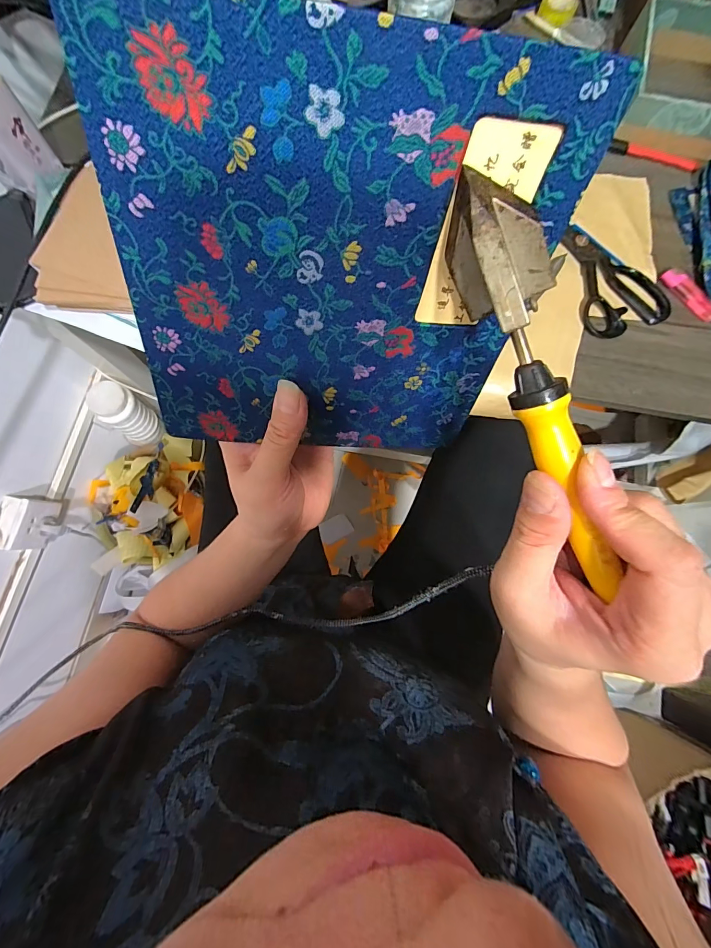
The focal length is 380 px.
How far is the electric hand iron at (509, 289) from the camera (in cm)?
15.6
